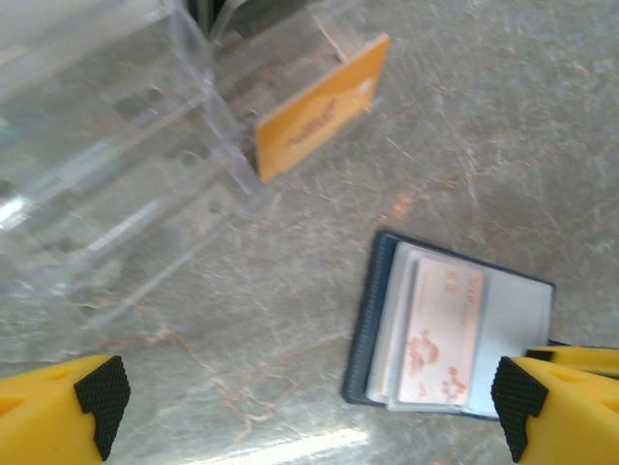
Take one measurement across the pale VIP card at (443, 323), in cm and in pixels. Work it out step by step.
Physical size ≈ 8.8 cm
Edges: (430, 403), (453, 263)
Size in pixels = √((453 − 430)² + (403 − 263)²) = 142 px
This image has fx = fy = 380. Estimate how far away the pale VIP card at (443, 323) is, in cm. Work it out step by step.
Depth = focal length × physical size / size in pixels = 380 × 8.8 / 142 = 23.5 cm
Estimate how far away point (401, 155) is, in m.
0.24
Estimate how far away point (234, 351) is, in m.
0.20
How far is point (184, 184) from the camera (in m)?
0.19
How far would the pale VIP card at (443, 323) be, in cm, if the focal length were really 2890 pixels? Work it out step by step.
Depth = focal length × physical size / size in pixels = 2890 × 8.8 / 142 = 179.1 cm
